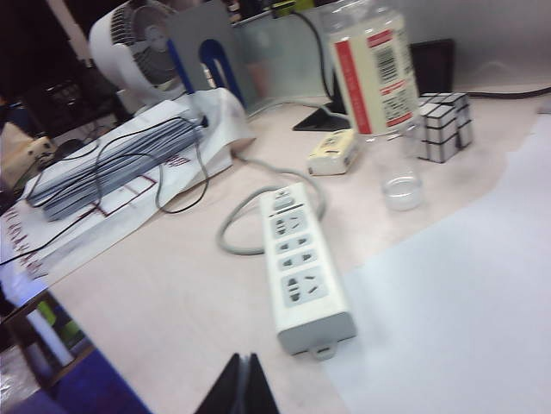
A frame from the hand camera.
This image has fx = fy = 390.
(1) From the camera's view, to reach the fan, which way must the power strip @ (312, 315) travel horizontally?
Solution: left
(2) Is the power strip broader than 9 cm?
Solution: Nope.
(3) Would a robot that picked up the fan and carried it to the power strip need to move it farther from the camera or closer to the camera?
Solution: closer
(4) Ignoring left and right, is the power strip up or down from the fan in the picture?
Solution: down
